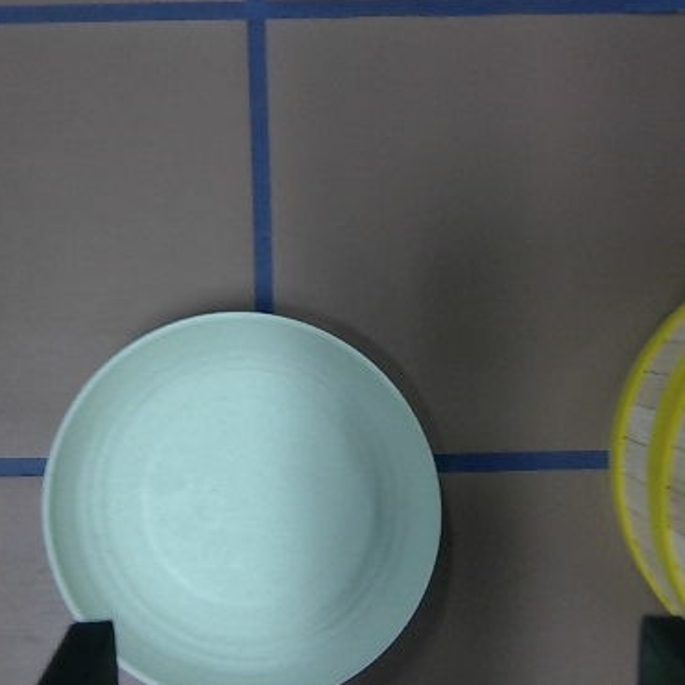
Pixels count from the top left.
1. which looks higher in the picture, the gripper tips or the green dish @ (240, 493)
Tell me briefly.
The green dish @ (240, 493) is higher in the picture.
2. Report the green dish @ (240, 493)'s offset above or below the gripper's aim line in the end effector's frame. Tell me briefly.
It's 6.1 cm down.
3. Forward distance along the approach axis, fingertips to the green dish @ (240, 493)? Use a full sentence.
Projected onto the approach axis, the distance from the fingertips to the green dish @ (240, 493) comes to 29.2 cm.
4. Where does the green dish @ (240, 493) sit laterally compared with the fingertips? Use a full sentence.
The side offset from the fingertips to the green dish @ (240, 493) works out to 4.7 cm to the left.
